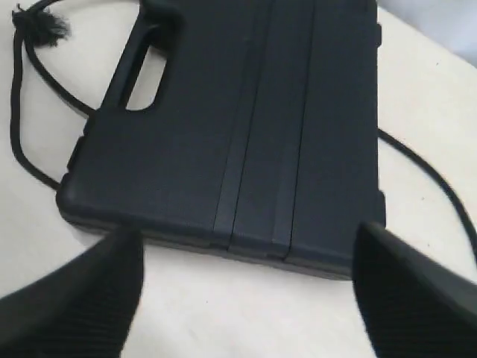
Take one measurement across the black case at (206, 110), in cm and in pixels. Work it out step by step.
True size ≈ 19.4 cm
Edge pixels: (107, 91), (376, 143)
Apparent size = √((376 - 107)² + (143 - 91)²) = 274 px
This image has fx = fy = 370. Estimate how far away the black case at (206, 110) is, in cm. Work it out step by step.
Depth = focal length · true size / apparent size = 370 · 19.4 / 274 = 26.2 cm
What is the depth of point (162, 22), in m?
0.301
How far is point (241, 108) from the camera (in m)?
0.262
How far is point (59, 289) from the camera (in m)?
0.078
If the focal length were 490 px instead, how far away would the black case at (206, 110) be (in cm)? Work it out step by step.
Depth = focal length · true size / apparent size = 490 · 19.4 / 274 = 34.7 cm
